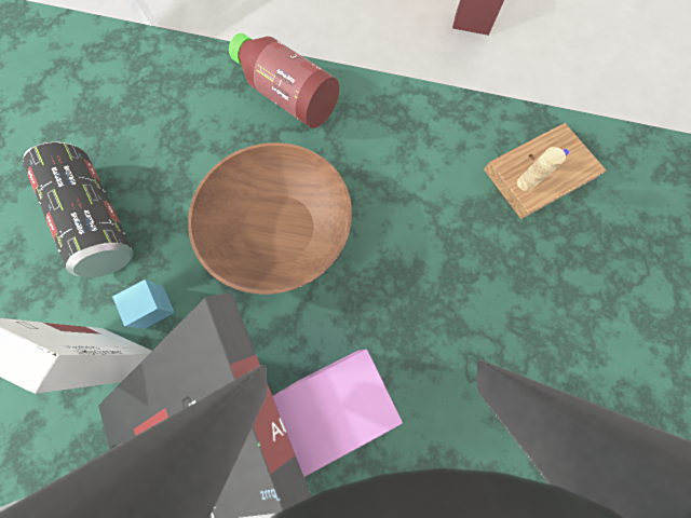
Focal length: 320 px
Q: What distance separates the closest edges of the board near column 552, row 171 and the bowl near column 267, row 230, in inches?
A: Approx. 6.3 inches.
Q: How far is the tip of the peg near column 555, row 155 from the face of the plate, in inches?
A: Approx. 2.0 inches.
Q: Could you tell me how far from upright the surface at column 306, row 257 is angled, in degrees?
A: Approx. 59 degrees.
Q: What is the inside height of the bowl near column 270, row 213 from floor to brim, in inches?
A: Approx. 1.5 inches.
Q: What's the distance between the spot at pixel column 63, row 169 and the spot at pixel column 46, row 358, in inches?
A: Approx. 7.9 inches.
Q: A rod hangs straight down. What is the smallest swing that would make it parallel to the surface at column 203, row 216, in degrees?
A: Approx. 34 degrees.
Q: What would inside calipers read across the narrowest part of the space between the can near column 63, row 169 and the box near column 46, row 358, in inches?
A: Approx. 1.8 inches.
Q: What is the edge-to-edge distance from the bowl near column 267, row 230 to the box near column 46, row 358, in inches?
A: Approx. 3.5 inches.
